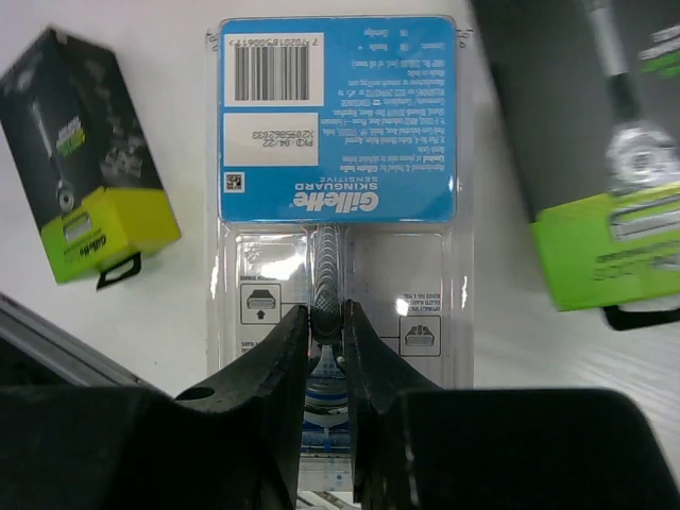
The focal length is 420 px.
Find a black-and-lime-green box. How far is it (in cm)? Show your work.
Location: (98, 199)
Opposite edges: (38, 37), (120, 261)
Apparent size = √((120 - 38)² + (261 - 37)²) = 239 px
Physical size ≈ 17.9 cm
Distance from the camera = focal length · physical size / apparent size = 420 · 17.9 / 239 = 31.5 cm
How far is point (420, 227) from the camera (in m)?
0.152
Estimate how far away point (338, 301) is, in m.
0.151
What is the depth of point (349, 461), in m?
0.159
